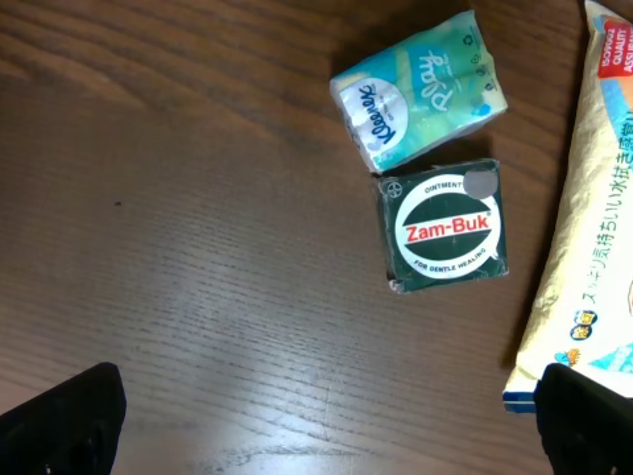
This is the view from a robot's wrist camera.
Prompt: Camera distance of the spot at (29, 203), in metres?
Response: 0.243 metres

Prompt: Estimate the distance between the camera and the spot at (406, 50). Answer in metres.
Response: 0.201 metres

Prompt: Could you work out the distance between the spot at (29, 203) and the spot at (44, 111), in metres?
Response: 0.052 metres

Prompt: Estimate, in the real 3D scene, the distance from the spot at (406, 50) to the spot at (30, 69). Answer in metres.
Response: 0.196 metres

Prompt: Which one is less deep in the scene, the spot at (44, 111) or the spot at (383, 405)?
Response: the spot at (44, 111)

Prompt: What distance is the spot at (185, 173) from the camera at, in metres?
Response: 0.240 metres

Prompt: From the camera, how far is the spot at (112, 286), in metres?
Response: 0.252 metres

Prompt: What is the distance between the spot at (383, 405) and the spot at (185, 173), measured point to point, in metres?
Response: 0.185 metres

